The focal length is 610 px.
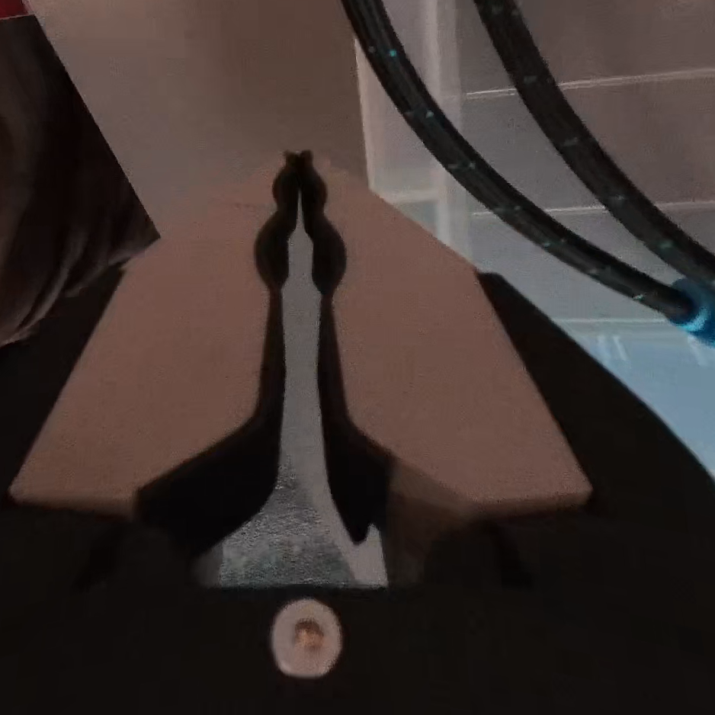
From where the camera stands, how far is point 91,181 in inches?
13.19

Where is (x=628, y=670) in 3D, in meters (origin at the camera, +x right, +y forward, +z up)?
(0.021, 0.057, -0.023)

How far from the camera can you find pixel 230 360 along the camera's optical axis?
81mm

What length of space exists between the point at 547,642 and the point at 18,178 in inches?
12.26

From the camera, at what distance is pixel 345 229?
0.340 feet

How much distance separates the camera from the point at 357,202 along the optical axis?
0.111m

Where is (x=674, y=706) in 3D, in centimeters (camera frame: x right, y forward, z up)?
(2.3, 5.6, -2.4)

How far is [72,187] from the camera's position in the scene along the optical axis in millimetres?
321

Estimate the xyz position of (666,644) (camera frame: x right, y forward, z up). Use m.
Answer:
(0.026, 0.063, -0.023)

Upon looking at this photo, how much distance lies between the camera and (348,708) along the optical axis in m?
0.053

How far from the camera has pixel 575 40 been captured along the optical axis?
0.147m

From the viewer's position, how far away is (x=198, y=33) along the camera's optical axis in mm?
158

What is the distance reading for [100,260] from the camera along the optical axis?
15.52 inches
